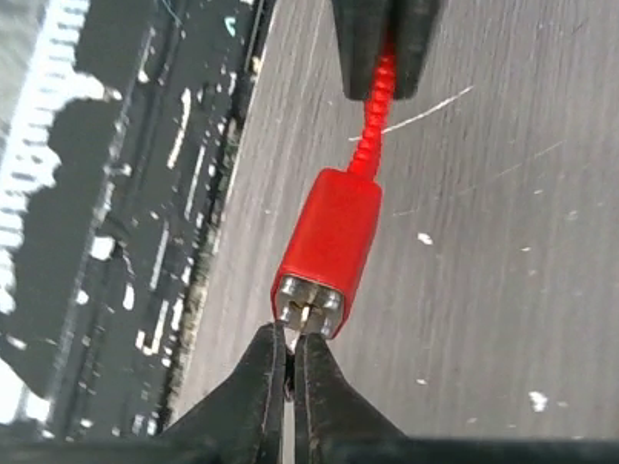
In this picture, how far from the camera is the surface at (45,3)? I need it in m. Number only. 0.383
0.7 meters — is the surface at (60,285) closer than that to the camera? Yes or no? yes
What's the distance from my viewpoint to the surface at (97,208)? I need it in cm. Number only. 34.9
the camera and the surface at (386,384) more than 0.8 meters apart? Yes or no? no
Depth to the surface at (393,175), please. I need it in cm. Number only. 35.3
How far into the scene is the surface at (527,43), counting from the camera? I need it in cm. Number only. 37.1
